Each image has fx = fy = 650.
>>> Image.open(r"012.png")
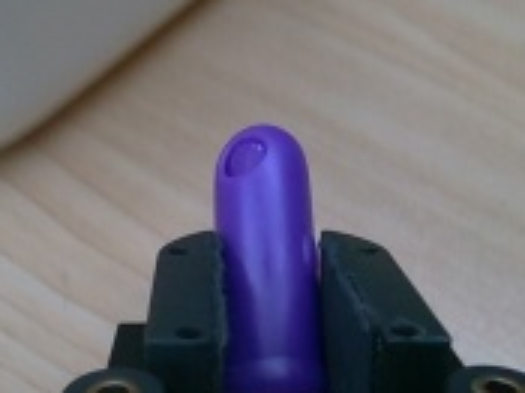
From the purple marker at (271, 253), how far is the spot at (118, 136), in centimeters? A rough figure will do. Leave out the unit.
9
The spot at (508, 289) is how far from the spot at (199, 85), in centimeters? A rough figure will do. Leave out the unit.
10
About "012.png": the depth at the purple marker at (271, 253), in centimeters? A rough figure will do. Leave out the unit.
10
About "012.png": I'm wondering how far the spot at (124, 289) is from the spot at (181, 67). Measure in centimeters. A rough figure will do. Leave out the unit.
8
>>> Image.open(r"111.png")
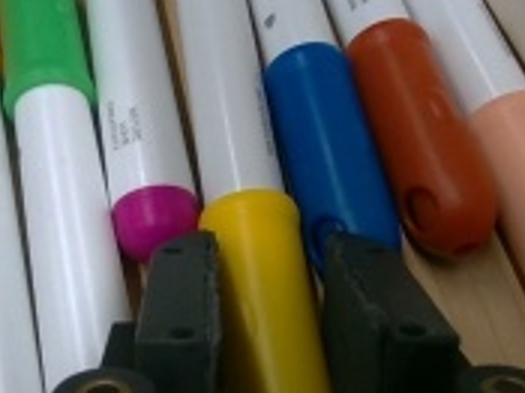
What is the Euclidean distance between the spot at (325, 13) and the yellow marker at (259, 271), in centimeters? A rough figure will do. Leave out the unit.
7
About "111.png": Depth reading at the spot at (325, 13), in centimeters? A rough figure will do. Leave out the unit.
14
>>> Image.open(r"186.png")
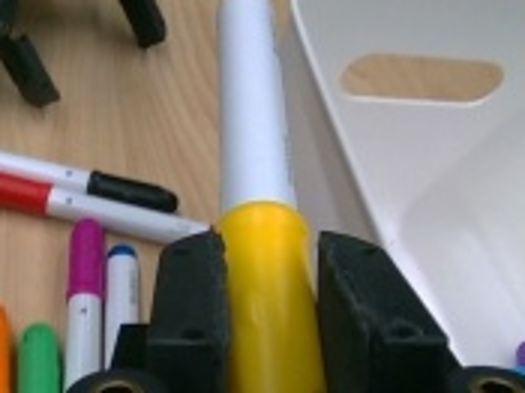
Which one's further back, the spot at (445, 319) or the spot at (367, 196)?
spot at (445, 319)
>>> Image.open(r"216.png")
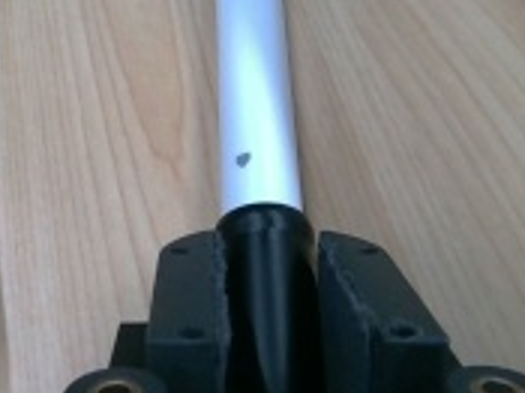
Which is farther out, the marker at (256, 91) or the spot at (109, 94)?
spot at (109, 94)
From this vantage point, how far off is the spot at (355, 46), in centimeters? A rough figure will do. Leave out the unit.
16
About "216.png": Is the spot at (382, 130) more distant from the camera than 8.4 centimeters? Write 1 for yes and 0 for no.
1
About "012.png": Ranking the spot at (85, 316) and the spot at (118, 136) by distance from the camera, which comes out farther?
spot at (118, 136)
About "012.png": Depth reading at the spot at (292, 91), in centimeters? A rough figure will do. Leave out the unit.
19
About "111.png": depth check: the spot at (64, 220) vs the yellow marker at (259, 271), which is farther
spot at (64, 220)
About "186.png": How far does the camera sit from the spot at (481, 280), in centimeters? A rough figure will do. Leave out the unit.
37
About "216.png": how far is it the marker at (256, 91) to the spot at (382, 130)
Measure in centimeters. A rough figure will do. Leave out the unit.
4
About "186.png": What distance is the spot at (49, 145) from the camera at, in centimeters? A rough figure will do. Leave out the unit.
36
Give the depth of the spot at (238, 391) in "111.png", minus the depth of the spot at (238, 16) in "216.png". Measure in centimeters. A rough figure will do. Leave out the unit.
-6
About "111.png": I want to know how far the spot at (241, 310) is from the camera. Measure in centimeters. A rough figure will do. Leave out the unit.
8
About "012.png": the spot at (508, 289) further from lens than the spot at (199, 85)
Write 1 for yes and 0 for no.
0
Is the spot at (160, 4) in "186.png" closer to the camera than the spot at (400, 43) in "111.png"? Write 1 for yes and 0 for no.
0
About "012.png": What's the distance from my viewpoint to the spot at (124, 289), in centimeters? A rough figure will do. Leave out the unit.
14
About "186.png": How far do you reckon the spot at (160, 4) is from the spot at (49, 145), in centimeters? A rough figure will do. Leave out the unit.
17
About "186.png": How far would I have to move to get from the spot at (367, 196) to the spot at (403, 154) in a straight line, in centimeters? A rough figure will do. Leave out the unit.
17
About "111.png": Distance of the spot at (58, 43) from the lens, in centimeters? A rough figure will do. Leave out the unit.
12
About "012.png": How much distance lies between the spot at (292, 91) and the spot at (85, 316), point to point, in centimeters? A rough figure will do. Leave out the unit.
9
